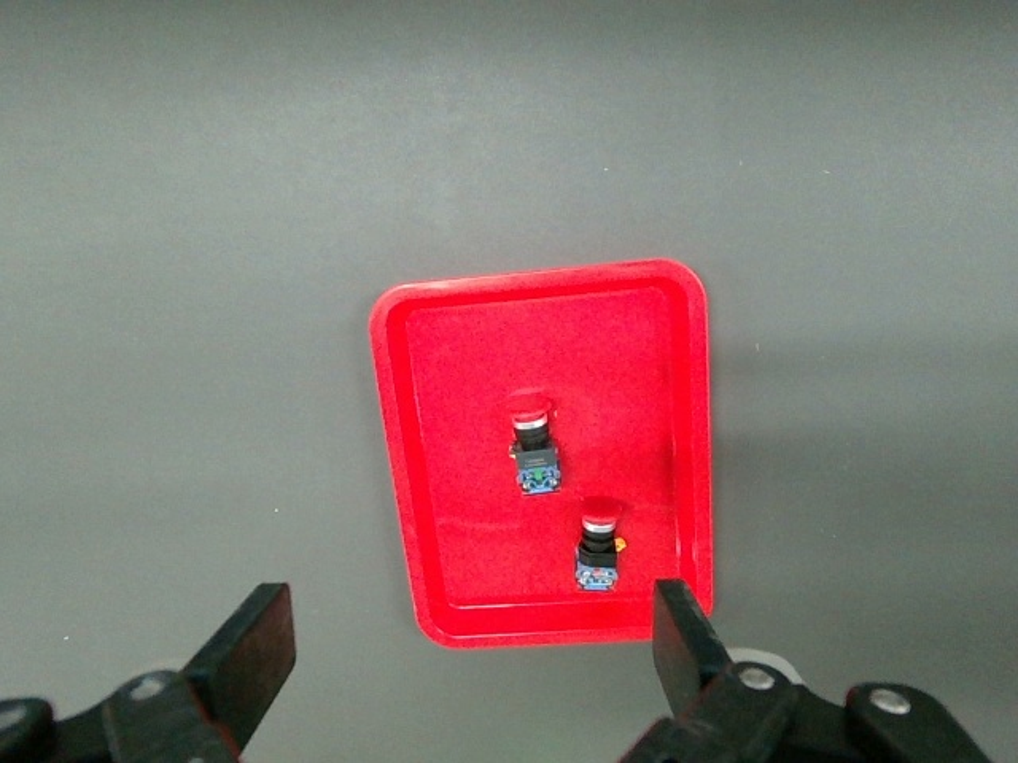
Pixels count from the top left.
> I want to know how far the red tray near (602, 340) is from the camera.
0.513 metres
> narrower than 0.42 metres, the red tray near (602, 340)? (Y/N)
Y
